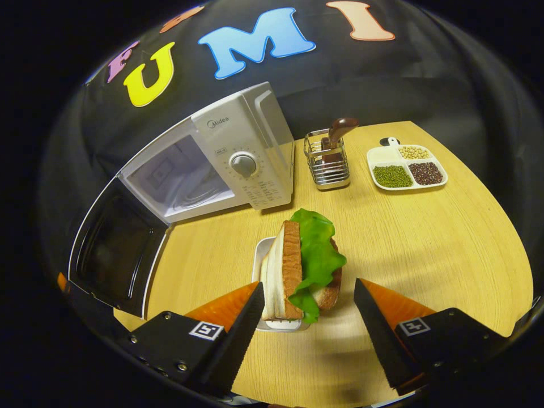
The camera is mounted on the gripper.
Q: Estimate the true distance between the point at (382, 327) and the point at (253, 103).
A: I'd say 0.326 m.
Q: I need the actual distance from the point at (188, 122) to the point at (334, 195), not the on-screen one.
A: Estimated: 0.305 m.
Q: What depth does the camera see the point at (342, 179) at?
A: 0.325 m.
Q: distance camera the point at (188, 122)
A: 0.249 m or so.
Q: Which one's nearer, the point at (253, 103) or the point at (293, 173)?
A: I'd say the point at (253, 103).
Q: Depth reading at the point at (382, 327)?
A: It's about 0.061 m away.
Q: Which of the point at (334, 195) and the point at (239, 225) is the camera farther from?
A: I'd go with the point at (239, 225).
